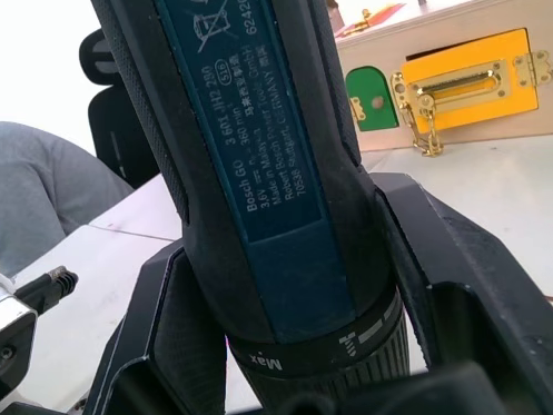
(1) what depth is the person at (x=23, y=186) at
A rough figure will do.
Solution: 33 inches
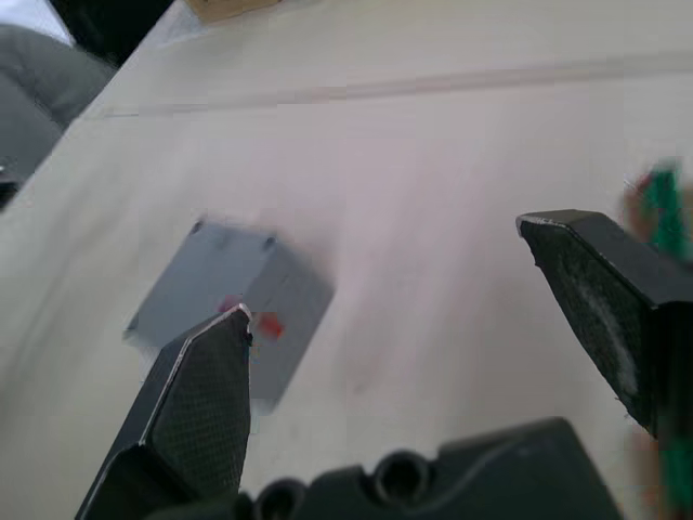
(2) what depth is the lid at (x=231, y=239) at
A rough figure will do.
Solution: 8 inches
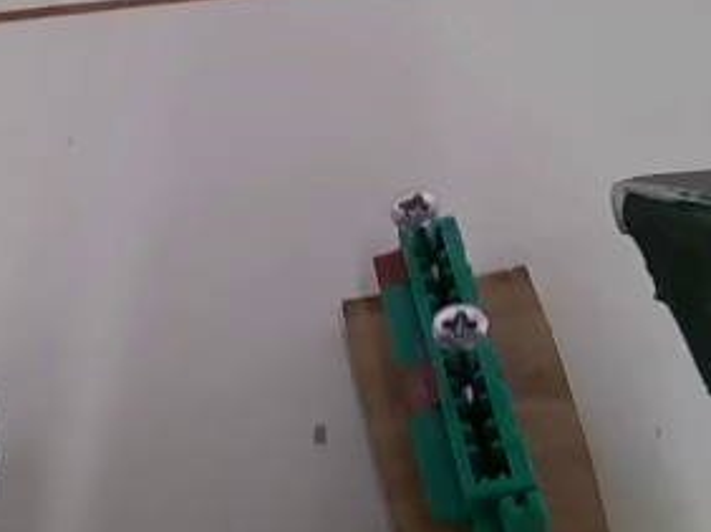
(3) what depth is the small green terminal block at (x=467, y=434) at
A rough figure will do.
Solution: 5 inches
